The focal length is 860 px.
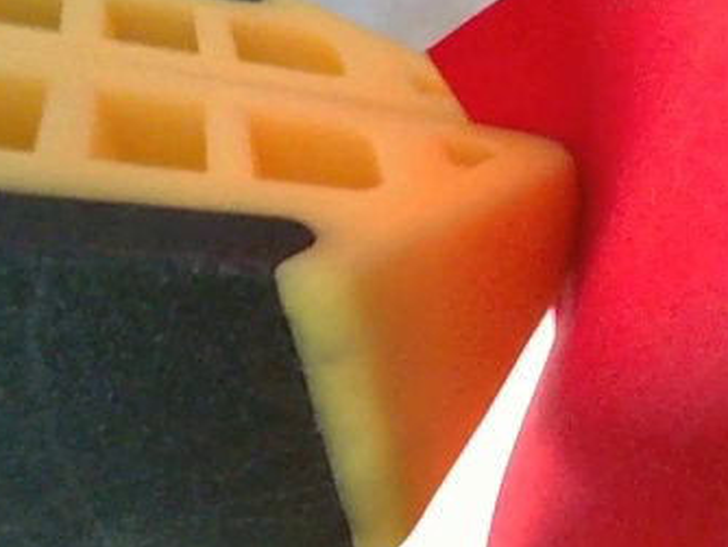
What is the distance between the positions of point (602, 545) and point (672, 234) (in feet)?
0.11

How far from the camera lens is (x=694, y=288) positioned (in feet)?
0.23

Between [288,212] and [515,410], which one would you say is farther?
[515,410]

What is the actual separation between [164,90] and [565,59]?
0.04 m

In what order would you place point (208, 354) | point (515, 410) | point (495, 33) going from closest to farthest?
point (208, 354) < point (495, 33) < point (515, 410)

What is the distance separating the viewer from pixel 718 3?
2.60 inches

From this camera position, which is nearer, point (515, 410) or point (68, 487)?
point (68, 487)

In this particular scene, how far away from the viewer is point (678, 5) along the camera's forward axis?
69 mm

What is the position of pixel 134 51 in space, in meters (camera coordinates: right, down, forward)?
(-0.019, -0.018, 0.076)

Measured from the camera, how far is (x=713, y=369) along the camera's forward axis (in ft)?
0.23

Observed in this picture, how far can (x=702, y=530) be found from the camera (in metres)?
0.07

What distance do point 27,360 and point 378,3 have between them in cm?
7.1

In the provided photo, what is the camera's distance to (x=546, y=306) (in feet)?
0.28

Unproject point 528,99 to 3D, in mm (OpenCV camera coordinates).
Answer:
(16, -17, 81)

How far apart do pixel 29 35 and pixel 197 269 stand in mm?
31

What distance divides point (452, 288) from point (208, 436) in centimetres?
2.2

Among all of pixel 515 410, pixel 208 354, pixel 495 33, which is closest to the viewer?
pixel 208 354

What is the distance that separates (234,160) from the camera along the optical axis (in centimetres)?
6.6

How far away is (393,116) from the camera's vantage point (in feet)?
0.26

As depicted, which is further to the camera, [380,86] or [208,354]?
[380,86]

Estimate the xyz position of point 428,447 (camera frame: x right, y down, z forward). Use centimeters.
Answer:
(0.6, 1.5, 7.3)

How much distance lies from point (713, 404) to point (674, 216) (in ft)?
0.05

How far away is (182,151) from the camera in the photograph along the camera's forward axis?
7.2 cm
